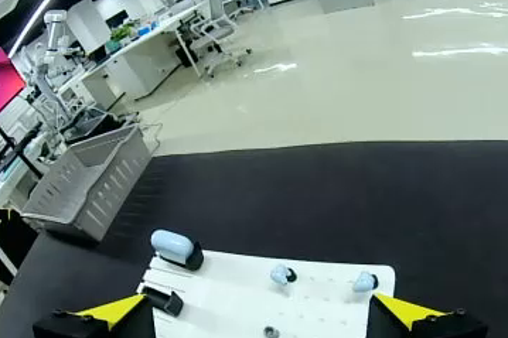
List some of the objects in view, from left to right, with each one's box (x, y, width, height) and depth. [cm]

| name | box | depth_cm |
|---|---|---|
| gray plastic basket | [23, 126, 127, 116] | 63.5 |
| white desk | [57, 4, 144, 105] | 331.1 |
| light blue cylinder | [150, 229, 44, 35] | 31.1 |

